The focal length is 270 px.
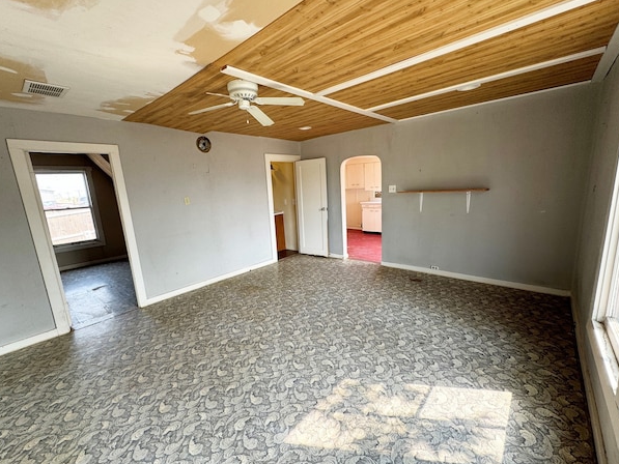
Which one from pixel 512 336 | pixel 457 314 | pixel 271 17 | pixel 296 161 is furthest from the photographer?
pixel 296 161

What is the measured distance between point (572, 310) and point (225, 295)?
4.09 m

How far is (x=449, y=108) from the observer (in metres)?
3.65

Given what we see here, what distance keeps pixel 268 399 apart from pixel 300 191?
4.27 metres

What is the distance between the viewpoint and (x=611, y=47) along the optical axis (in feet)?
6.78

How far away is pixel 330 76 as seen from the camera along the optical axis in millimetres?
2253

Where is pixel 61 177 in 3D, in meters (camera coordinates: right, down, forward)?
(-5.16, -1.12, 5.41)

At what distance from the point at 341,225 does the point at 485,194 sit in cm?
240

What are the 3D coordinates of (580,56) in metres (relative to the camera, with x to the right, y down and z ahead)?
(2.14, -1.39, 2.24)

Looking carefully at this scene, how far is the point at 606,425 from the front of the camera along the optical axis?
1.36 meters

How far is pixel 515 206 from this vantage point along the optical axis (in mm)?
3463

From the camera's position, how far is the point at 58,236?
548cm

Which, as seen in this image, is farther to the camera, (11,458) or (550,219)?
(550,219)

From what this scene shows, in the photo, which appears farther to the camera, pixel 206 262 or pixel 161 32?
pixel 206 262

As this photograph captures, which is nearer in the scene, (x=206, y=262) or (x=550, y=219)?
(x=550, y=219)

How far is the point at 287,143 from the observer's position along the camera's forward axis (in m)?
5.42

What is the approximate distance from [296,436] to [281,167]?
5323mm

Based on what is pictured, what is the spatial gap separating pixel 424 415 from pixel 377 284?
7.44ft

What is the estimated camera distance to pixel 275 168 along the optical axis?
20.1 ft

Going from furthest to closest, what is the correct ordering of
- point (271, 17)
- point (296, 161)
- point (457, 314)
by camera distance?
point (296, 161), point (457, 314), point (271, 17)

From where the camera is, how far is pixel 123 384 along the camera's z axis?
6.90 feet

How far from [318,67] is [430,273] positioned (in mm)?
3438

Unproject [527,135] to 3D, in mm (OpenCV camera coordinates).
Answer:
(2566, -1140, 3286)
